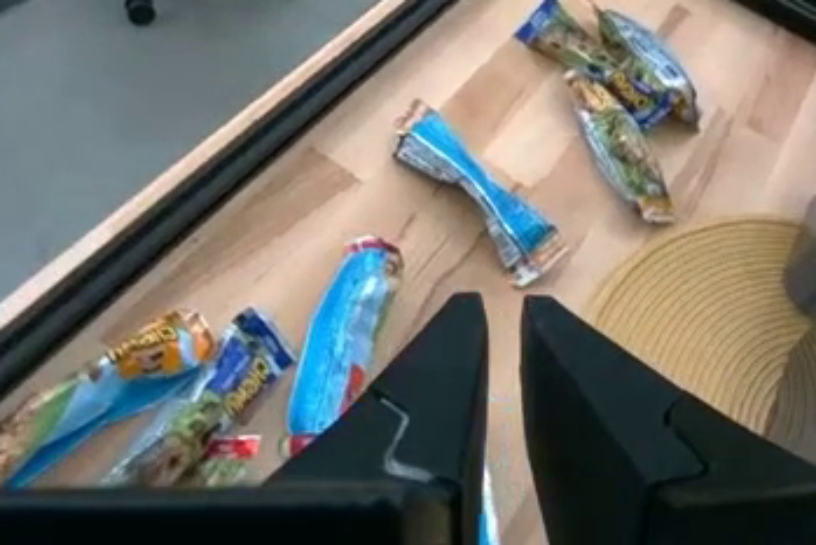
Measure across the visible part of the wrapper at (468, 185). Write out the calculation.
Actual size ≈ 13.5 cm
Endpoints: (404, 117), (549, 270)
Apparent size = √((549 − 404)² + (270 − 117)²) = 211 px
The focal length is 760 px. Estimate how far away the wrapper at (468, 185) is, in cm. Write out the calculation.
Depth = focal length × actual size / apparent size = 760 × 13.5 / 211 = 48.6 cm
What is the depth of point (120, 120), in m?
1.50
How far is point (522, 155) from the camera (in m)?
0.52
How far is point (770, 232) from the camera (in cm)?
51.8
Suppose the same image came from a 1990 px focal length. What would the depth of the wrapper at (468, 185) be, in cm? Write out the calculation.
Depth = focal length × actual size / apparent size = 1990 × 13.5 / 211 = 127.3 cm
